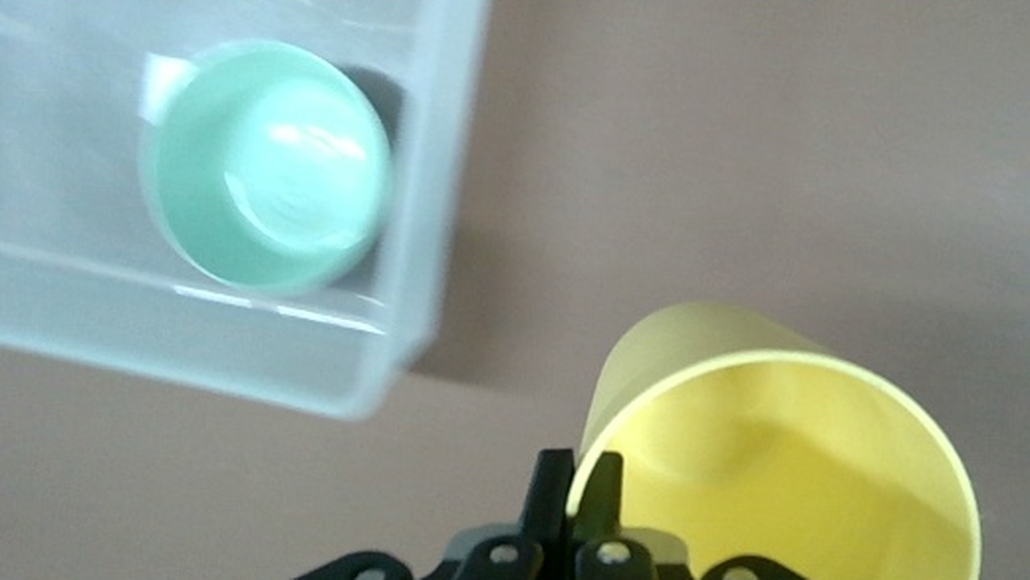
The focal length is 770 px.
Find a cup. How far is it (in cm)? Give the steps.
Pixel: (264, 145)
Edges: (214, 277), (322, 60)
Size in the image = √((322 − 214)² + (277 − 60)²) = 242 px
Actual size ≈ 12.2 cm
Depth = focal length × actual size / size in the image = 770 × 12.2 / 242 = 38.8 cm
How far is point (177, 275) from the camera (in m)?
0.423
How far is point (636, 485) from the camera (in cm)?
21.0
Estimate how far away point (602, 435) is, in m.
0.140
